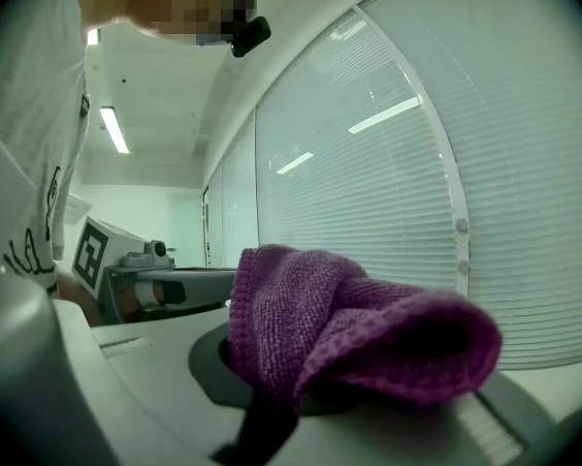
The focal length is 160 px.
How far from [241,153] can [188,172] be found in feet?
9.761

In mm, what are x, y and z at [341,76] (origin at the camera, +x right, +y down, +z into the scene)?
(232, -719, 500)

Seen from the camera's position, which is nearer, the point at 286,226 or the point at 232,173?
the point at 286,226

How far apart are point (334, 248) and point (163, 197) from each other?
408.6 cm

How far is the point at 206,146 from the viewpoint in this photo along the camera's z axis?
318.0cm

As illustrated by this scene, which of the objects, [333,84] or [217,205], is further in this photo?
[217,205]

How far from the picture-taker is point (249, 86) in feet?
4.119

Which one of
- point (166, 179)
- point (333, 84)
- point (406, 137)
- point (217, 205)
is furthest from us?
point (166, 179)

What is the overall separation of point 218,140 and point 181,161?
1.904 m

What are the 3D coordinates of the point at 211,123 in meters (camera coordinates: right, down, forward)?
(-1.581, -2.098, 2.419)

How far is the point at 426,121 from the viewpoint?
0.306 metres

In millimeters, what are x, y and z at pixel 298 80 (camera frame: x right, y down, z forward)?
(44, -959, 719)

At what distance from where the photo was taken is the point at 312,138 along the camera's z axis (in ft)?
2.263

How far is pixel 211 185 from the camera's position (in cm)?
278.1

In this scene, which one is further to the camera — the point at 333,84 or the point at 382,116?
the point at 333,84

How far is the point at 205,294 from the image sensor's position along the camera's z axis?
122 mm

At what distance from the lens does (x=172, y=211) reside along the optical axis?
10.440 feet

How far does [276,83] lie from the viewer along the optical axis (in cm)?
90.9

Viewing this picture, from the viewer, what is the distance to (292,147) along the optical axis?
81.1 centimetres

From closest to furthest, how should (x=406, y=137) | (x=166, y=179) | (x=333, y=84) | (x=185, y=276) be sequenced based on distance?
(x=185, y=276)
(x=406, y=137)
(x=333, y=84)
(x=166, y=179)

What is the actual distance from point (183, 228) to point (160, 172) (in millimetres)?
1511

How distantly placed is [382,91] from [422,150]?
284mm

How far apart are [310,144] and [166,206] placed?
3.860 meters
